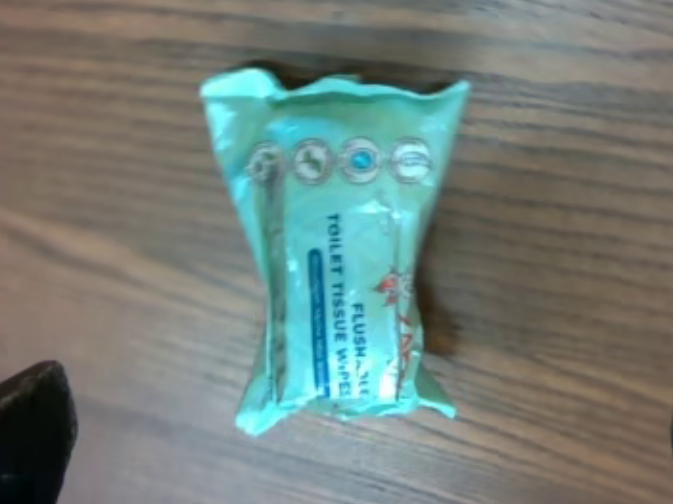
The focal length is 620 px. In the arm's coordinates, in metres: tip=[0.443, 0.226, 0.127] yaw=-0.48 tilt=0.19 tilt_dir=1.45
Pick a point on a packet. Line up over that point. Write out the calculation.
Packet: at (334, 146)
Going straight down, the gripper lands at: (393, 209)
Offset right in the image ≈ -0.018 m
Offset up in the image ≈ 0.018 m
Image right, in the arm's axes = (cos(yaw), sin(yaw)) = (cos(-0.48), sin(-0.48)) = (0.887, -0.462)
Image up, in the arm's axes = (-sin(yaw), cos(yaw)) = (0.462, 0.887)
Move = offset right × image right + offset up × image up = -0.018 × (0.887, -0.462) + 0.018 × (0.462, 0.887) = (-0.008, 0.024) m
New position = tip + move = (0.443, 0.226) + (-0.008, 0.024) = (0.435, 0.250) m
Length of the move = √((-0.008)² + 0.024²) = 0.025 m
Already lined up (within 0.02 m)? 0.025 ≥ 0.02, so no
